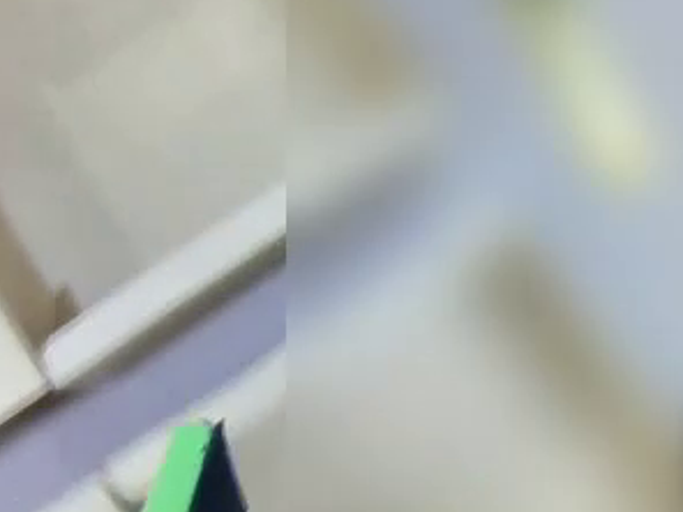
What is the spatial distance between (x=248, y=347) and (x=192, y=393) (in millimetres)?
35

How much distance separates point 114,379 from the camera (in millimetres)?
390

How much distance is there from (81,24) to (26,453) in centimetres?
21.9

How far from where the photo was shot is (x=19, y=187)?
402 mm

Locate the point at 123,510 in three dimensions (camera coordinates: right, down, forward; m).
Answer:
(-0.084, 0.097, 0.303)

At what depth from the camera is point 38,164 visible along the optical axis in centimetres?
40.4

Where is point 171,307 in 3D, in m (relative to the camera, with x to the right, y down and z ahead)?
(-0.063, 0.019, 0.307)

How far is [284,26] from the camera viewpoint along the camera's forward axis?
0.417m

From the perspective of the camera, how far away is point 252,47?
415 mm

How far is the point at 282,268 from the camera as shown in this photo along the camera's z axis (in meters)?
0.398

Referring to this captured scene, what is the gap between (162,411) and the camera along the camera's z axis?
1.279ft

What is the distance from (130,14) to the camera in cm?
41.5

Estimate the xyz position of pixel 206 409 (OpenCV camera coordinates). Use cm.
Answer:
(-5.3, 5.9, 31.7)

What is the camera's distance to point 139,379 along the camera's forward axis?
1.282 ft
